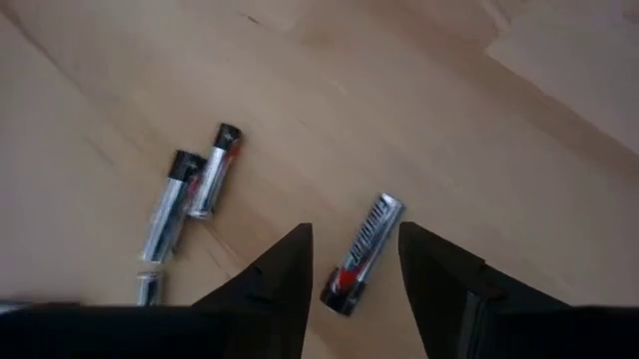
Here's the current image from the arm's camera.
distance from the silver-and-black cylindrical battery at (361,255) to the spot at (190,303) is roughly 7.8 centimetres
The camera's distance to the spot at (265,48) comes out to 15.7 centimetres.
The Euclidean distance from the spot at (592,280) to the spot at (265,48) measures 16.9 centimetres.
